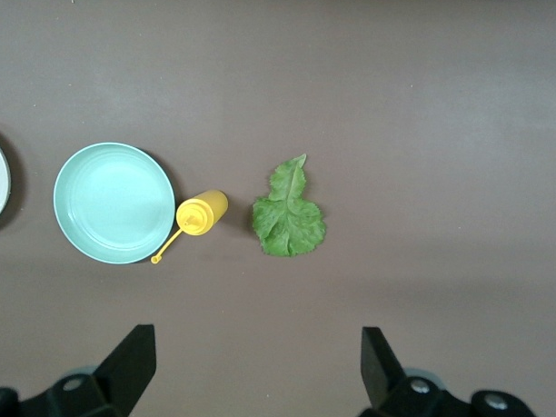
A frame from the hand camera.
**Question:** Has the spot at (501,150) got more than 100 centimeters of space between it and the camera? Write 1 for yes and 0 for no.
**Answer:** 0

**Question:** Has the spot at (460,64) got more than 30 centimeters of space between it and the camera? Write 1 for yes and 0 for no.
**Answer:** 1

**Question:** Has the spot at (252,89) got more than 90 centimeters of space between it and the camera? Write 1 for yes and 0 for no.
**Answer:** 0

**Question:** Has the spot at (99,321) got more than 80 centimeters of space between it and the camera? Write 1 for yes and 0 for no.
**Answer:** 0

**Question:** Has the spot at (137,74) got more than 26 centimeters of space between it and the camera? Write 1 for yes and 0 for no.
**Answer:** 1

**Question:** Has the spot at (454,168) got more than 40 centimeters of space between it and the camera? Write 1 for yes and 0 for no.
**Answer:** 1

